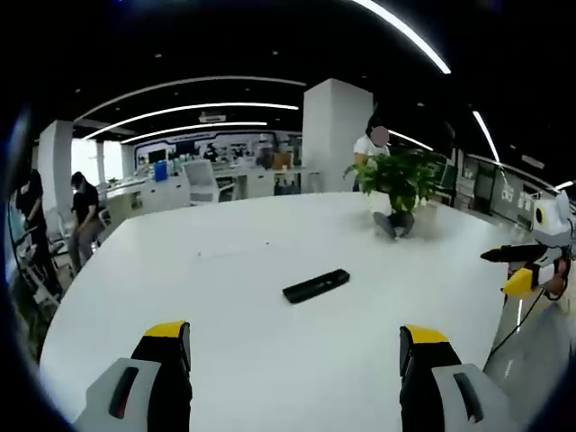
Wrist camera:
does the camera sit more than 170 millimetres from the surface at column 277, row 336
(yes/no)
Yes.
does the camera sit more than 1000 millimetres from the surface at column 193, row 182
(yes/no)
Yes.
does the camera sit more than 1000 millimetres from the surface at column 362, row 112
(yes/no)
Yes.
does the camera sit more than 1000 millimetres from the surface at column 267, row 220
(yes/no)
No.
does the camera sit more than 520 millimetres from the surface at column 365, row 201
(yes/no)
Yes.
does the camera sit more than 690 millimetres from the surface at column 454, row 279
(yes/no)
No.
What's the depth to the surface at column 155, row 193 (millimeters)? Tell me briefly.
The camera sees the surface at column 155, row 193 at a depth of 1882 millimetres.
